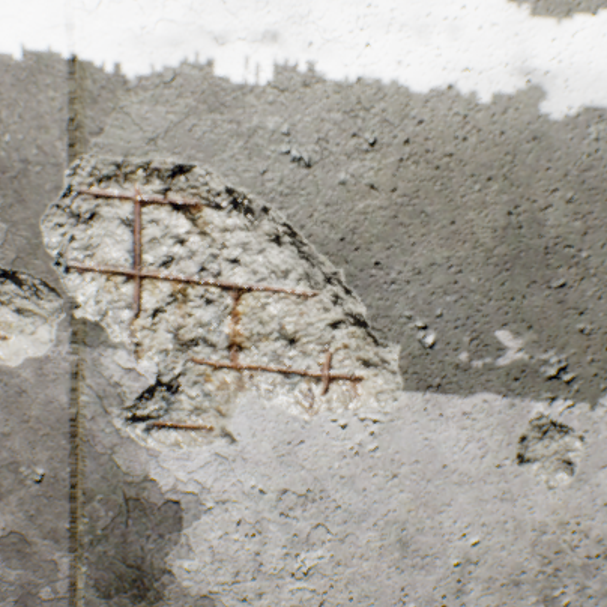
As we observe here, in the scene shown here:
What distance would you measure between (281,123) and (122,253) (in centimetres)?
32

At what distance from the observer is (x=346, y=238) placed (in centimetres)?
73

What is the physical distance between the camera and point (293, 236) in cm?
74

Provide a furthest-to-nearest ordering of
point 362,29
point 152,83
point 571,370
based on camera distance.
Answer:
point 571,370
point 152,83
point 362,29

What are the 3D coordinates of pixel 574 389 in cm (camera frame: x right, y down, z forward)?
(43, 13, 76)

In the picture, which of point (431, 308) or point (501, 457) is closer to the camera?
point (431, 308)

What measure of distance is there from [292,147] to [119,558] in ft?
2.53

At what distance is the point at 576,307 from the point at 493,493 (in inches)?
13.3

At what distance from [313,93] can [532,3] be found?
324mm

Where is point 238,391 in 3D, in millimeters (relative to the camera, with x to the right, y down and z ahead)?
(-105, 139, 814)

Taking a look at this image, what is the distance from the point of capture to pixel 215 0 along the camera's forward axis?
65 centimetres

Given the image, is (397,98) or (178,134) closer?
(397,98)

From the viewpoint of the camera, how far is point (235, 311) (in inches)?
30.6

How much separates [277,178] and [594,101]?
469 mm

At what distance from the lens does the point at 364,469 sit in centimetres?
83

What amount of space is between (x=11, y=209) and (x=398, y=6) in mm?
661

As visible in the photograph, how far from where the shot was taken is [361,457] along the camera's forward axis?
2.70 ft

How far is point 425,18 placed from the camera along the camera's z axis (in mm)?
626

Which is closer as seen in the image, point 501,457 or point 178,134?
point 178,134

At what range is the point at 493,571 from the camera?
854 millimetres

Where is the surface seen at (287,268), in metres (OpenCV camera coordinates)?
(-0.02, -0.06, 0.75)

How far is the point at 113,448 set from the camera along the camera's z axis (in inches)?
33.9

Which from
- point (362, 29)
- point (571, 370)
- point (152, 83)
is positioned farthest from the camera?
point (571, 370)
